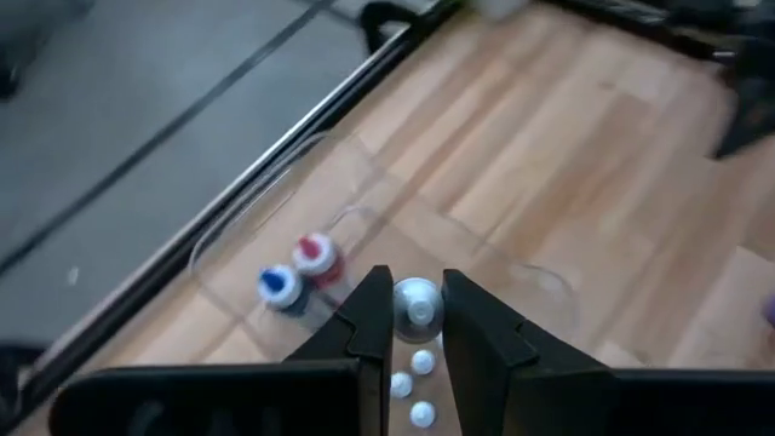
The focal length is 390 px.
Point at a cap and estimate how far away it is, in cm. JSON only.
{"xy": [415, 297], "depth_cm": 9.7}
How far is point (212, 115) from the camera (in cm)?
174.1
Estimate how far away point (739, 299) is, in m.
0.328
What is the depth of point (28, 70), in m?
2.090
